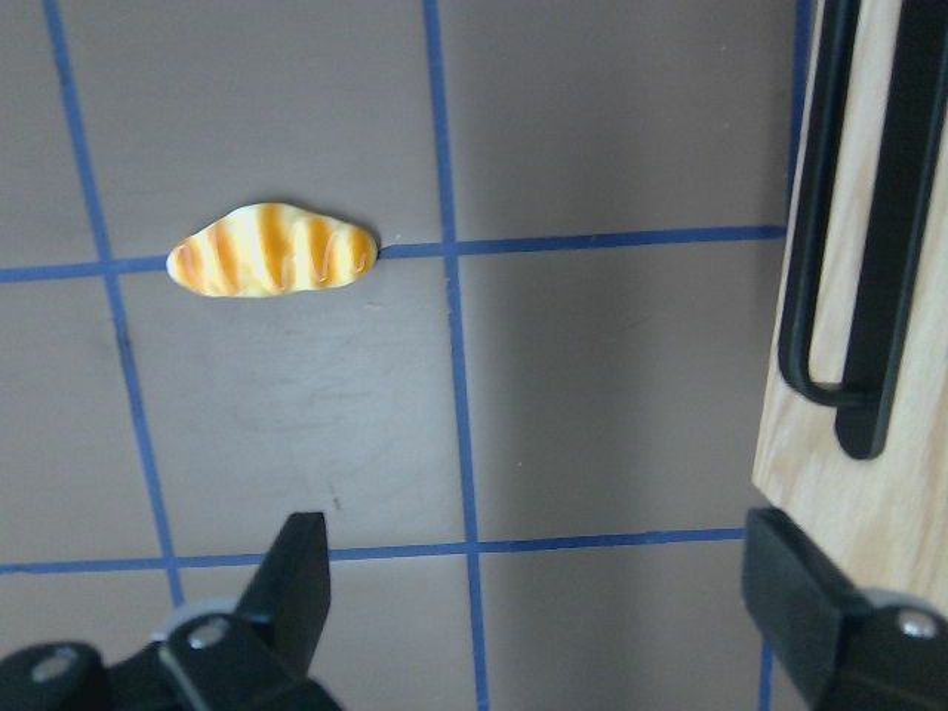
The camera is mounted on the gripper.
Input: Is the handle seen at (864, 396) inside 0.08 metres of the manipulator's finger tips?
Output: no
